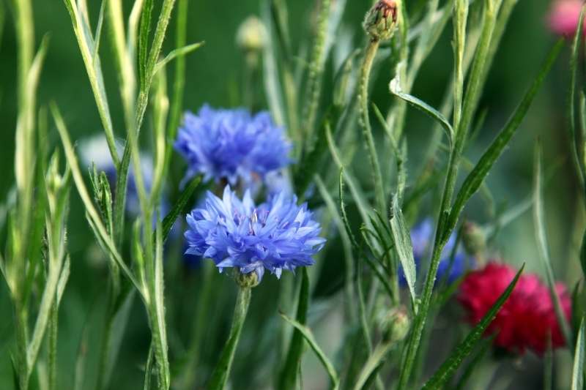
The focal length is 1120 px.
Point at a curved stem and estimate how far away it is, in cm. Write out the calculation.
Pixel: (367, 122)
Edge pixels: (368, 43), (380, 211)
Size in the image = sqrt((380 - 368)^2 + (211 - 43)^2) = 168 px
Real size ≈ 5.6 cm
Depth = focal length * real size / size in the image = 1120 * 5.6 / 168 = 37.3 cm
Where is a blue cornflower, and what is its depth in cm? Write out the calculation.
Pixel: (254, 233)
Edge pixels: (190, 227), (324, 239)
Size in the image = sqrt((324 - 190)^2 + (239 - 227)^2) = 135 px
Real size ≈ 4.3 cm
Depth = focal length * real size / size in the image = 1120 * 4.3 / 135 = 35.7 cm
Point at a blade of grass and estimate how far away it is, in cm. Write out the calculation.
Pixel: (545, 246)
Edge pixels: (538, 143), (568, 345)
Size in the image = sqrt((568 - 538)^2 + (345 - 143)^2) = 204 px
Real size ≈ 7.5 cm
Depth = focal length * real size / size in the image = 1120 * 7.5 / 204 = 41.2 cm
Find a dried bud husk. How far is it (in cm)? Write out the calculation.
Pixel: (473, 238)
Edge pixels: (468, 222), (478, 254)
Size in the image = sqrt((478 - 468)^2 + (254 - 222)^2) = 34 px
Real size ≈ 1.3 cm
Depth = focal length * real size / size in the image = 1120 * 1.3 / 34 = 42.8 cm
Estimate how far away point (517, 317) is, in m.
0.44
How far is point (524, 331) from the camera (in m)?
0.43
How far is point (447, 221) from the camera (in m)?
0.34
